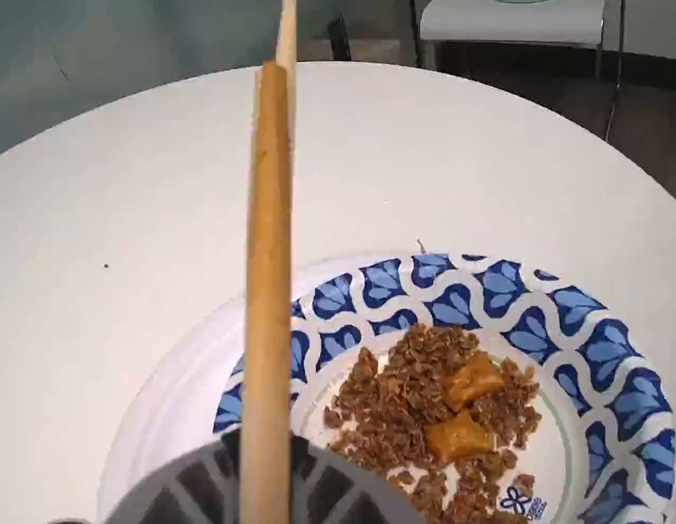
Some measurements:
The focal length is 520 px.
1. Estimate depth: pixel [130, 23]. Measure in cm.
90.1
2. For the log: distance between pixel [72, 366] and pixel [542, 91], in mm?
1814
